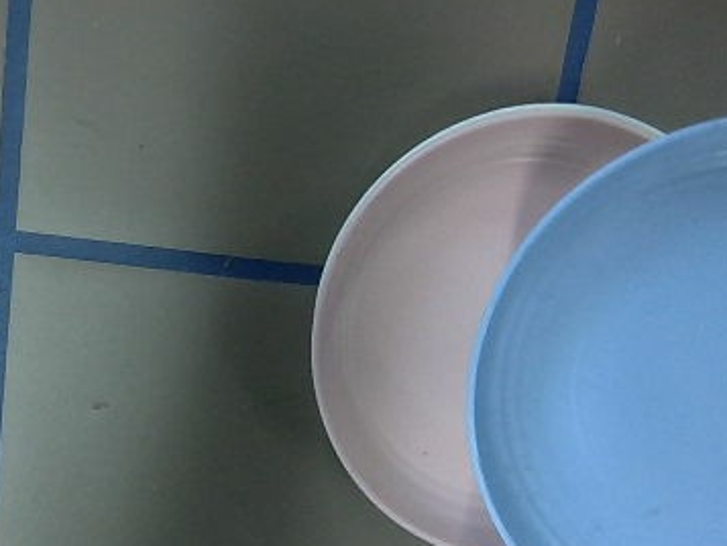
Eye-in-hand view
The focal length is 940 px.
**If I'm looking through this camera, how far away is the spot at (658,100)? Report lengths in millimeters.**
Around 443 millimeters.

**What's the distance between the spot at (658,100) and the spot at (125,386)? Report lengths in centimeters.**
Estimated: 27.7 centimeters.

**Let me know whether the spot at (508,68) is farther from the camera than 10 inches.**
yes

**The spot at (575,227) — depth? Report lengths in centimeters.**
The depth is 35.7 centimeters.

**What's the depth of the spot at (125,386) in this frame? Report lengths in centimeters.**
The spot at (125,386) sits about 43.4 centimeters away.

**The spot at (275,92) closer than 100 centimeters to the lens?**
yes

